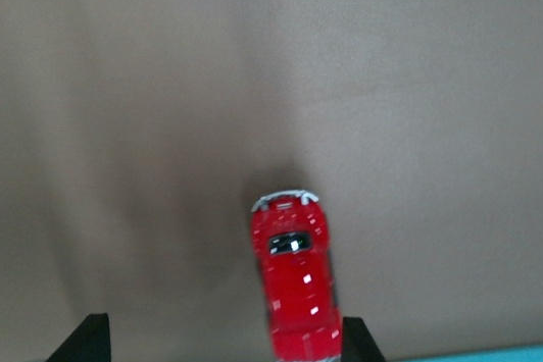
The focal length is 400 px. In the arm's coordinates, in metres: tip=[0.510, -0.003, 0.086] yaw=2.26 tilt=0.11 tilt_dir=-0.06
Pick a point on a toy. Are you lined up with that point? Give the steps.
Toy: at (290, 237)
Spot straight below the gripper: (247, 250)
Error right in the picture ≈ 0.026 m
Error up in the picture ≈ 0.020 m
Picture right, in the arm's axes = (cos(yaw), sin(yaw)) = (cos(2.26), sin(2.26)) = (-0.636, 0.772)
Picture up, in the arm's axes = (-sin(yaw), cos(yaw)) = (-0.772, -0.636)
Move = error right · picture right + error up · picture up = 0.026 · (-0.636, 0.772) + 0.020 · (-0.772, -0.636) = (-0.032, 0.007) m
New position = tip + move = (0.510, -0.003) + (-0.032, 0.007) = (0.478, 0.004) m
Distance to move = √((-0.032)² + 0.007²) = 0.033 m
Lined up (within 0.02 m)? 0.033 ≥ 0.02, so no
